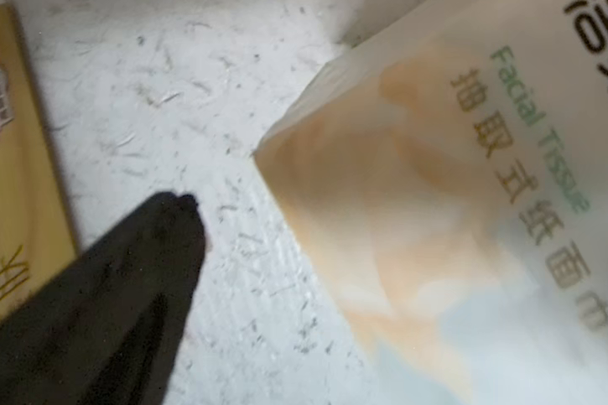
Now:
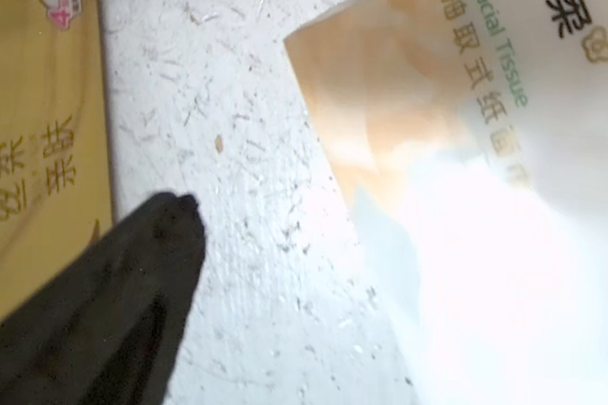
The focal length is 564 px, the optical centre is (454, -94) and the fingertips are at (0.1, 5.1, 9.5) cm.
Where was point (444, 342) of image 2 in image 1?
out of view
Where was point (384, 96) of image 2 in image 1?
[392, 223]
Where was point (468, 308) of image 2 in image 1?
out of view
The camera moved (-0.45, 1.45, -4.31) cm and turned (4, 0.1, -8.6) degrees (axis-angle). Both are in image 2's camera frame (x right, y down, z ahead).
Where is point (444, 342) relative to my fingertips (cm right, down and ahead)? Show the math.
Match in image 1: out of view, so can't triangulate
Estimated depth: about 14.7 cm
Right of the camera: about -0.3 cm
Down from the camera: about 10.6 cm
From the fingertips = (right, down, depth) - fingertips = (-0.3, 10.6, 14.7) - (0.1, 5.1, 9.5) = (-0.4, 5.5, 5.2) cm
Would the fingertips close on that exact spot? no
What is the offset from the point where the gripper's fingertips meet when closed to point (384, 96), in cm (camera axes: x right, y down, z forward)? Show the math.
Match in image 1: (392, 223)
Lens distortion: small
With the camera's turn undone = (392, 223) rotated by (-4, -0.1, 8.6) degrees = (337, 263)
Parallax in y = 263 - 96 = 167 px
Pixels from centre = 263 - (-94) = 357 px
Depth = (focal length * move down - pixels from centre * move ahead) / parallax = (564 * 1.45 - 357 * (-4.31)) / 167 = (817.8 - (-1538.67)) / 167 = 2356.47 / 167 = 14.1 cm
Right of the camera: about -1.8 cm
Down from the camera: about 4.5 cm
From the fingertips = (right, down, depth) - fingertips = (-1.8, 4.5, 14.1) - (0.1, 5.1, 9.5) = (-1.9, -0.6, 4.6) cm
Would the fingertips close on that exact spot? no
